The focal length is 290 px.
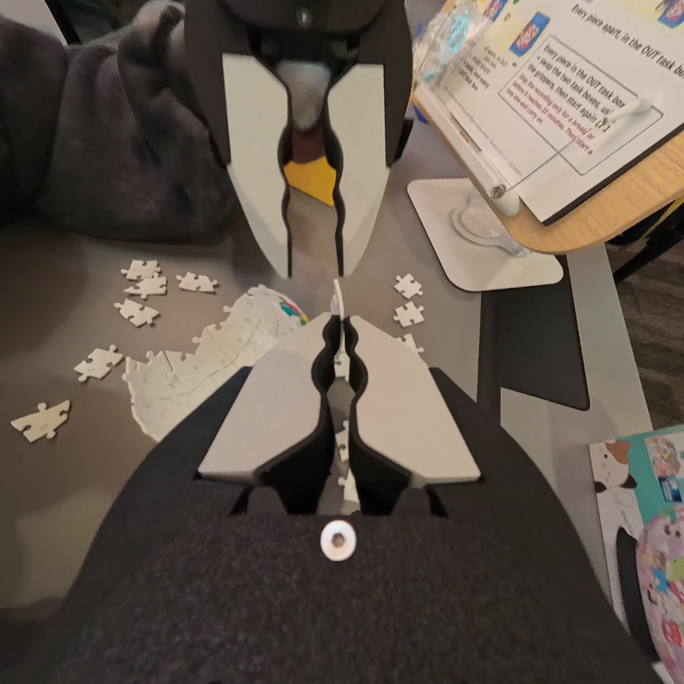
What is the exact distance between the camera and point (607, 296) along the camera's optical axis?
0.379 m

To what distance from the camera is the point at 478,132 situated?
27.5 centimetres

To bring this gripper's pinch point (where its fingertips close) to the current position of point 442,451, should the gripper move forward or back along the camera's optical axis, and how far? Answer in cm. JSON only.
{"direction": "back", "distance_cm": 7.4}

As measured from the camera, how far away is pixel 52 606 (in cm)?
19.1

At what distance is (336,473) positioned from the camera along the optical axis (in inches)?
9.72

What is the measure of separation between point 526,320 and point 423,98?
10.84 inches

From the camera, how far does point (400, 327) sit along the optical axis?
326 mm

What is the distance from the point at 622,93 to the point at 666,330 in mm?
1594

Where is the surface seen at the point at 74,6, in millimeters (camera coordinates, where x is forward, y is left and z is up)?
(2100, 1959, 2452)

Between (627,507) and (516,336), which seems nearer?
(627,507)

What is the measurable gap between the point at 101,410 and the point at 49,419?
38 mm

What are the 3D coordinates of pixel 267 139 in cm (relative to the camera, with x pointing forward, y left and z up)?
(12.8, 3.3, 9.0)

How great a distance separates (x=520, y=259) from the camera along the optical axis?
0.392m

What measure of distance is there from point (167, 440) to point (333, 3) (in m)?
0.173

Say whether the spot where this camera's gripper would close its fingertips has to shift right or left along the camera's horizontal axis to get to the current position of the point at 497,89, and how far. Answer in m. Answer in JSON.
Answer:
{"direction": "right", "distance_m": 0.145}

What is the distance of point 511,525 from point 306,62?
0.193 metres

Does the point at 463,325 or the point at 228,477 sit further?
the point at 463,325

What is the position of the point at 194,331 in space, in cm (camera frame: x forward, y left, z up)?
(29.9, 15.4, 1.1)

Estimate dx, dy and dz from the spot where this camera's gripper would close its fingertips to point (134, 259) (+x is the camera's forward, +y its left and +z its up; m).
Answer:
(0.193, 0.243, 0.086)

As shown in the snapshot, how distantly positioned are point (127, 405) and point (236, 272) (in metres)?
0.177

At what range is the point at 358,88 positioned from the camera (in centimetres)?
12.9

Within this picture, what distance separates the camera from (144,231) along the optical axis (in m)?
0.329

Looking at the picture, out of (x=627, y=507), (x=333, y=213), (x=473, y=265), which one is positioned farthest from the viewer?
(x=333, y=213)

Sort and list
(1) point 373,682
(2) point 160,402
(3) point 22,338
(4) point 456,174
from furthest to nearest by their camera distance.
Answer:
(4) point 456,174 > (3) point 22,338 > (2) point 160,402 > (1) point 373,682

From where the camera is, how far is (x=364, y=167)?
137mm

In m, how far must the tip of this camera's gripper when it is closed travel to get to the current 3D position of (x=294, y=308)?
0.072
